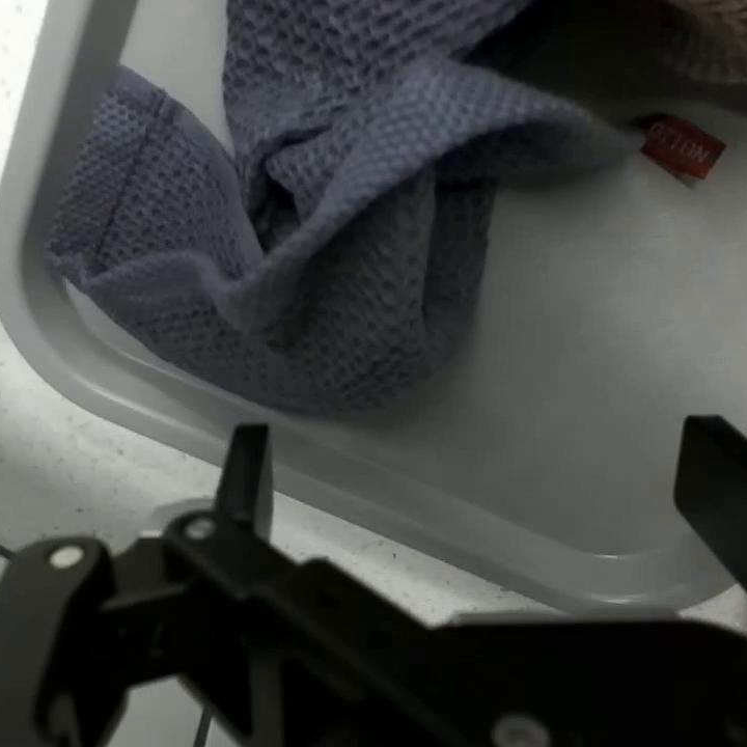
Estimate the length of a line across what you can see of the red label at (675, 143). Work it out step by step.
Real span ≈ 2.3 cm
Edge pixels: (648, 128), (713, 165)
Apparent span = √((713 - 648)² + (165 - 128)²) = 75 px
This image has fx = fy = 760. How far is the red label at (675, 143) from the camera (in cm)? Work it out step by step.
Distance from the camera = focal length · real span / apparent span = 760 · 2.3 / 75 = 23.3 cm
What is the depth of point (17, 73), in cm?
24.4
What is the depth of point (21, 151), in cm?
23.7
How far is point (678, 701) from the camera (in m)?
0.080
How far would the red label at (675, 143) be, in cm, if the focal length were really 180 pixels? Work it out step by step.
Distance from the camera = focal length · real span / apparent span = 180 · 2.3 / 75 = 5.5 cm
